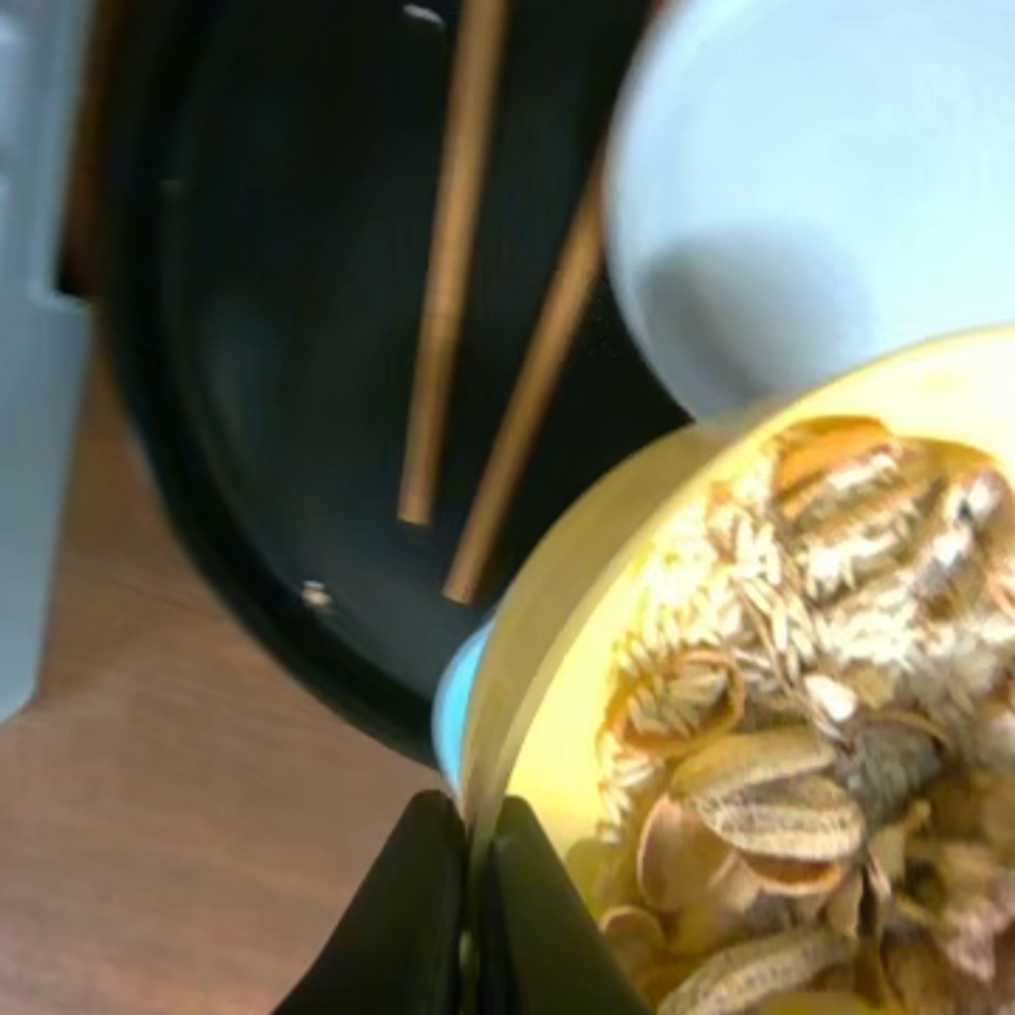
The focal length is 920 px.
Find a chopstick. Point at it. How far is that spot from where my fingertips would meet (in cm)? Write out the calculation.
Where the fingertips would meet: pixel (463, 842), depth ≈ 9.5 cm
Chopstick: pixel (576, 269), depth ≈ 30.0 cm
Forward = object depth - fingertip depth = 30.0 - 9.5 = 20.5 cm
Right of the fingertips ≈ 3.7 cm
Down from the fingertips ≈ -11.2 cm
Total distance = sqrt(forward^2 + right^2 + down^2) = sqrt(20.5^2 + 3.7^2 + (-11.2)^2) = 23.7 cm
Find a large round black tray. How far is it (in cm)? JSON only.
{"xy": [277, 94], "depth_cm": 29.8}
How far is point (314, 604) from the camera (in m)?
0.334
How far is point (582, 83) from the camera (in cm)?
29.1
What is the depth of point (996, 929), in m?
0.119
